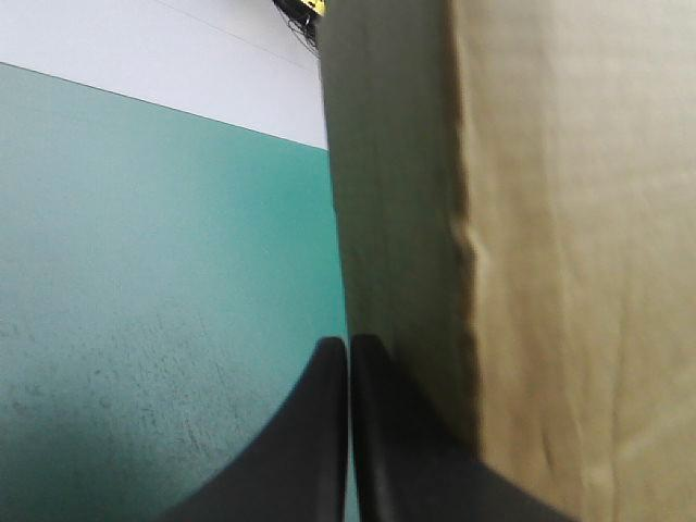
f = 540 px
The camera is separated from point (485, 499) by 6.1 centimetres.
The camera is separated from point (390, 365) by 9.9 centimetres.
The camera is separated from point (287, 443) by 7.6 centimetres.
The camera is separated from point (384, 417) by 8.3 centimetres.
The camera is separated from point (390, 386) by 9.2 centimetres.
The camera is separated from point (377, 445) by 7.5 centimetres.
